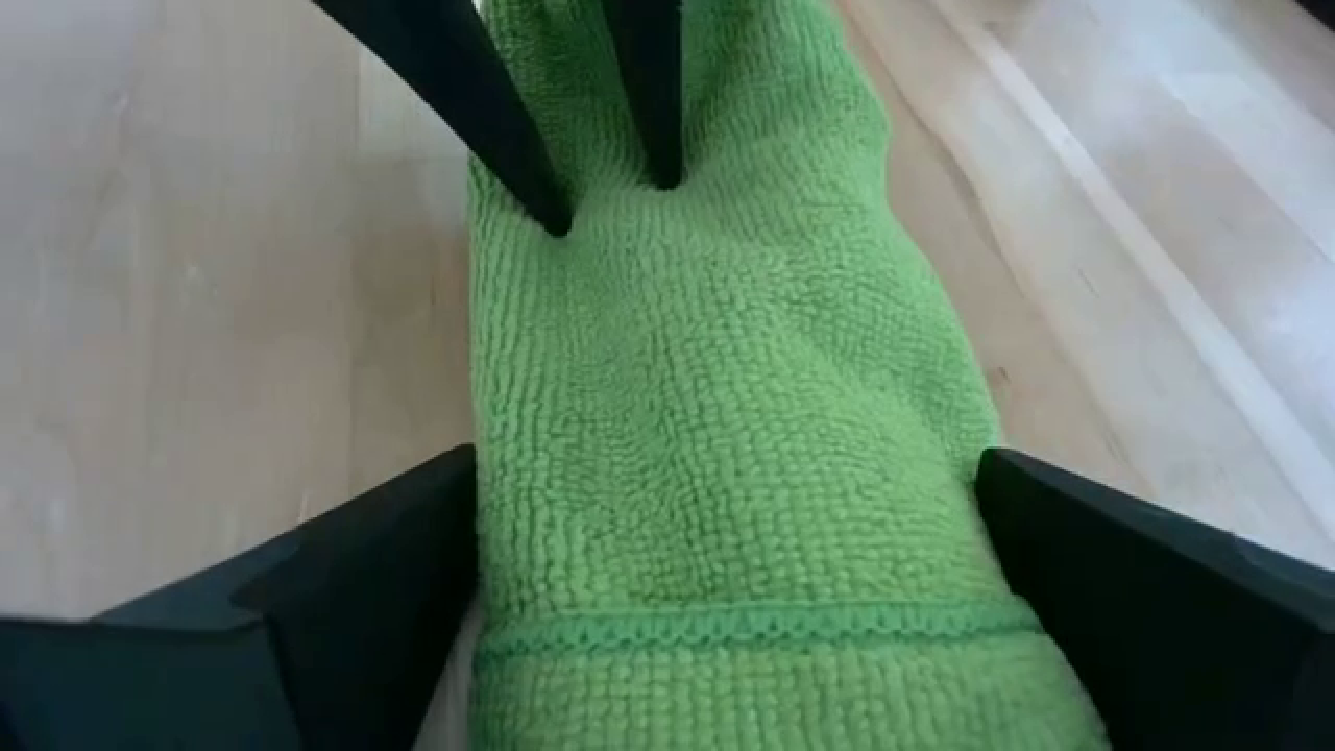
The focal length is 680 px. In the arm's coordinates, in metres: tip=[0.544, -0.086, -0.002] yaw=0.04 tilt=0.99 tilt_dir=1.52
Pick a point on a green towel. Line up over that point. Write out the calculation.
Green towel: at (747, 597)
Going straight down, the gripper lands at: (732, 490)
Error right in the image ≈ -0.003 m
Error up in the image ≈ -0.023 m
Image right, in the arm's axes = (cos(yaw), sin(yaw)) = (cos(0.04), sin(0.04)) = (0.999, 0.040)
Image up, in the arm's axes = (-sin(yaw), cos(yaw)) = (-0.040, 0.999)
Move = error right · image right + error up · image up = -0.003 · (0.999, 0.040) + (-0.023) · (-0.040, 0.999) = (-0.002, -0.023) m
New position = tip + move = (0.544, -0.086) + (-0.002, -0.023) = (0.542, -0.109) m
Distance to move = √((-0.002)² + (-0.023)²) = 0.023 m
Lined up before moving (within 0.02 m)? 0.023 ≥ 0.02, so no
